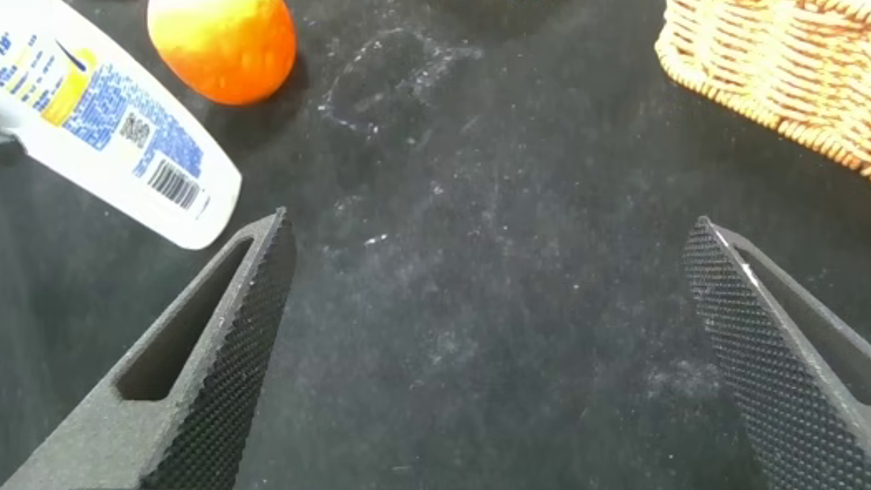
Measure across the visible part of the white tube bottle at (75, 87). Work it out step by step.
Real span ≈ 5.9 cm
Edge pixels: (35, 159), (105, 36)
Span in pixels = √((105 - 35)² + (159 - 36)²) = 142 px
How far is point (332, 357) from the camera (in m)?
0.229
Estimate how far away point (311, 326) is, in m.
0.240
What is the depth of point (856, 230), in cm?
18.6
